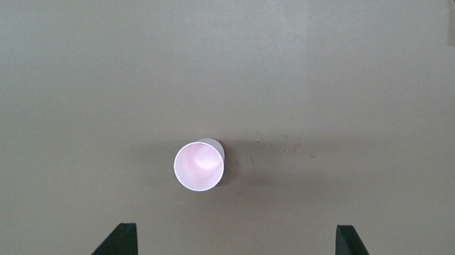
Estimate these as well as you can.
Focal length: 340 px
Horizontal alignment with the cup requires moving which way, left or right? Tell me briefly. The cup? left.
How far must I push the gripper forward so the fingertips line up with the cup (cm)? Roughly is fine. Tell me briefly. About 42 centimeters.
